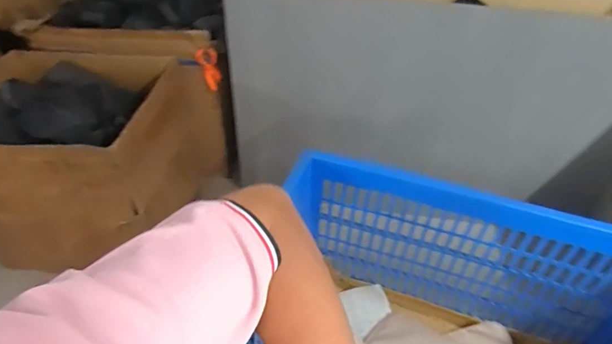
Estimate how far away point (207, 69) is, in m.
1.338
